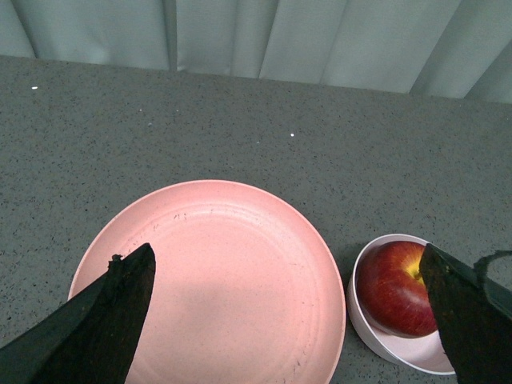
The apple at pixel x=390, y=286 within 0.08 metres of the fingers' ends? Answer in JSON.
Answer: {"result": false}
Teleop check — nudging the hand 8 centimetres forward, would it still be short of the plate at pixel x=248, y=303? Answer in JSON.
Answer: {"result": true}
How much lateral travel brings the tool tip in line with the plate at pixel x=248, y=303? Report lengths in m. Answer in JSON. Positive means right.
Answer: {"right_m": -0.017}
